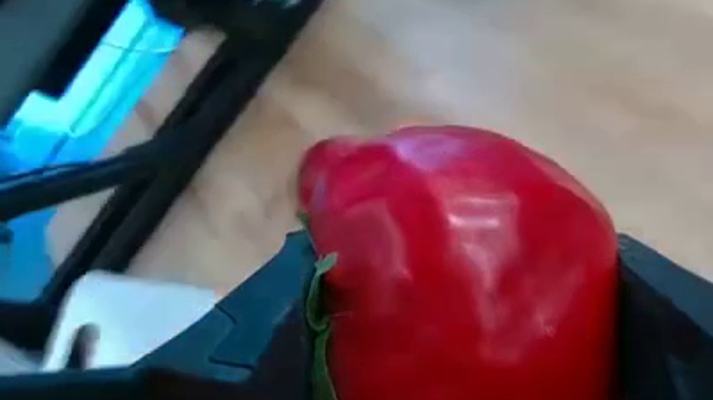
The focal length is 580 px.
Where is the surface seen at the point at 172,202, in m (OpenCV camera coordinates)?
(-0.177, 0.001, 0.592)

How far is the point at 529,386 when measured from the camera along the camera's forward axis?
0.08 meters

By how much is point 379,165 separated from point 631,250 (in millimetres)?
45

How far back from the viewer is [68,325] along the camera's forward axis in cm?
48.1

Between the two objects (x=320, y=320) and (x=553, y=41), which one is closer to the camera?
(x=320, y=320)

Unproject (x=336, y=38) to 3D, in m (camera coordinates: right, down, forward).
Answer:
(-0.016, -0.146, 0.518)

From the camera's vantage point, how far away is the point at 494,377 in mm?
78

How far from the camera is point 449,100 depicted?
1.355 ft

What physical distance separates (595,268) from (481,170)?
2.3 centimetres

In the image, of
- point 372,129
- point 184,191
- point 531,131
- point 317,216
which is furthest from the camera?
point 184,191

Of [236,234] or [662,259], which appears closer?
[662,259]

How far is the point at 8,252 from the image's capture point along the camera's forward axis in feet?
8.95

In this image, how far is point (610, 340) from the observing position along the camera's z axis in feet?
0.28

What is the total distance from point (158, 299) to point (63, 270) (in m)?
0.24

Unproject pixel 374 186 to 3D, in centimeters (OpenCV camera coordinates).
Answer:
(0.3, -0.2, 9.1)

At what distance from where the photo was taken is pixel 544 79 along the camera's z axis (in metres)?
0.37

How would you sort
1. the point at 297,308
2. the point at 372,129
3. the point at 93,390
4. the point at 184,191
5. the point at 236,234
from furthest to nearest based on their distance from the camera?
the point at 184,191 → the point at 236,234 → the point at 372,129 → the point at 297,308 → the point at 93,390

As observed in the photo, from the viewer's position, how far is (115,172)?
1.776ft

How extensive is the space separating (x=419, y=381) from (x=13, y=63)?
0.90m

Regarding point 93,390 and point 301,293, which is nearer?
point 93,390

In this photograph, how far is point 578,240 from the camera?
8.4 cm

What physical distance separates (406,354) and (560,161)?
0.29 m

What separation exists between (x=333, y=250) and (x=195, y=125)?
500mm
